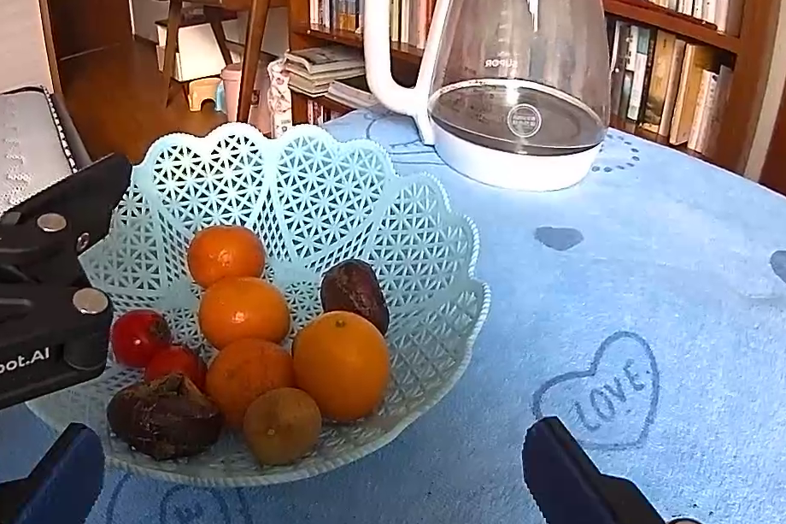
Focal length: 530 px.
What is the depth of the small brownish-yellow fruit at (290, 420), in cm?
18.6
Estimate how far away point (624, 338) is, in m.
0.24
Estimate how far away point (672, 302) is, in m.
0.26
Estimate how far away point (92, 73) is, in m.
3.83
